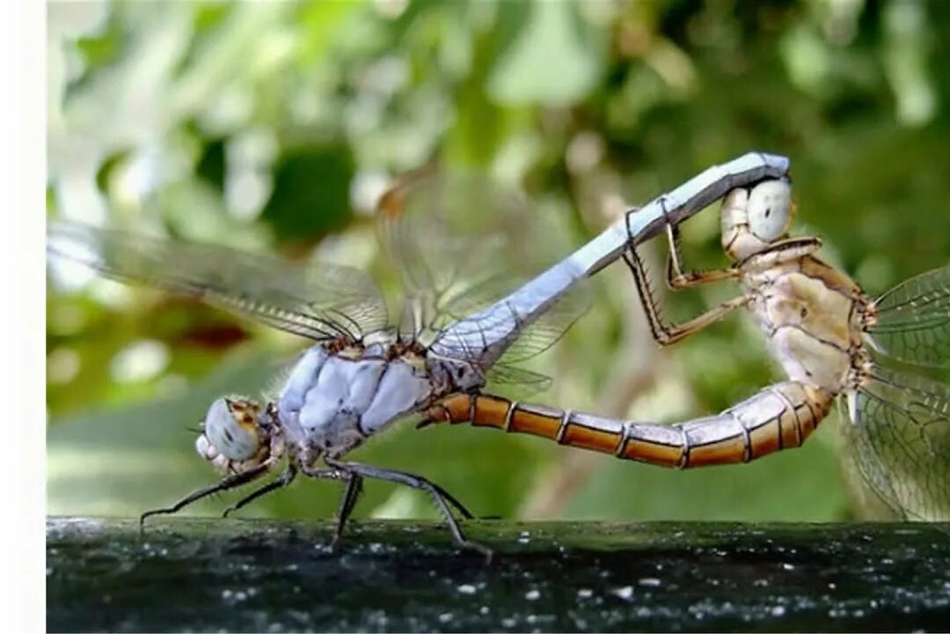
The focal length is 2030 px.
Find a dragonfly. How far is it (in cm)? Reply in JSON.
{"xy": [363, 333], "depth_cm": 13.8}
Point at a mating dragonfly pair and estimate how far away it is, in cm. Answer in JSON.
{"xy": [521, 323], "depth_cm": 13.5}
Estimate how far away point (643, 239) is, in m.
0.13
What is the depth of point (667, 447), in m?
0.14
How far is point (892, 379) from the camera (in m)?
0.15
